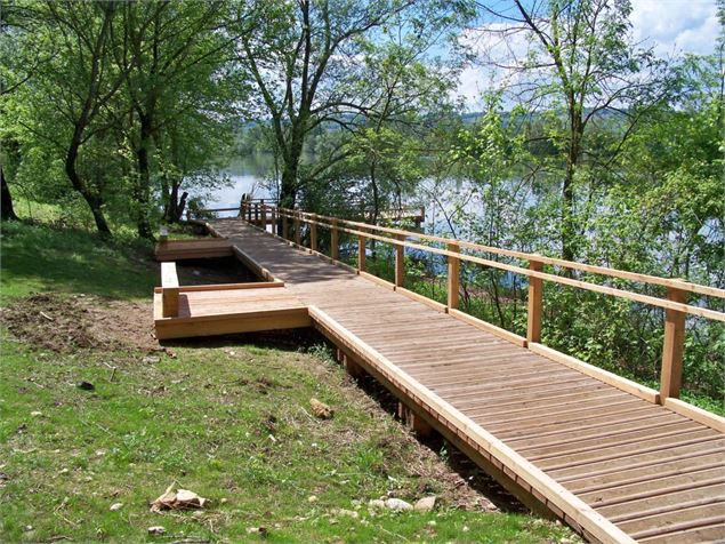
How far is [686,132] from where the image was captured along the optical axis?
33.6 feet

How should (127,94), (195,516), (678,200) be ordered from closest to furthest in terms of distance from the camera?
(195,516)
(678,200)
(127,94)

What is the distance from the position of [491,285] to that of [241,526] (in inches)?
317

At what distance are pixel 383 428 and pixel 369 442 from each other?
456 mm

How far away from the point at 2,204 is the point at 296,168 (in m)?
9.03

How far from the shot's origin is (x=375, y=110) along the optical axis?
19766 mm

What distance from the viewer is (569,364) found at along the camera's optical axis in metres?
5.68

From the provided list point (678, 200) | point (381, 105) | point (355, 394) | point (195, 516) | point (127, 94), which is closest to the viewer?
point (195, 516)

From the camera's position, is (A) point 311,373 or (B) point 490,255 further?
(B) point 490,255

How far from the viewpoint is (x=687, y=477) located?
3.56 m

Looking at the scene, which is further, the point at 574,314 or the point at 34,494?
the point at 574,314

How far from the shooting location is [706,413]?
4.32 m

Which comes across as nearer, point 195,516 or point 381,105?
point 195,516

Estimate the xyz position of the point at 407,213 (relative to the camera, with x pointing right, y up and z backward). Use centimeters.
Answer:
(127, 168, -1800)

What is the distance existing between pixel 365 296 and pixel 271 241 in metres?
7.95

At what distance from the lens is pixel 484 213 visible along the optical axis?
10.6 meters

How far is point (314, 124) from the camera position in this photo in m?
20.6

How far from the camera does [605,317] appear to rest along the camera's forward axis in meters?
8.34

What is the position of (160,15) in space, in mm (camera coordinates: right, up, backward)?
(-4851, 6153, -15141)

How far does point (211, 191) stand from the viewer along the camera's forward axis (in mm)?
25844

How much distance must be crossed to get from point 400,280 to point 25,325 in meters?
4.87

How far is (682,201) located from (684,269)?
103 centimetres

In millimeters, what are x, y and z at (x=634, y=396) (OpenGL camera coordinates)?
(2110, -962, -4898)
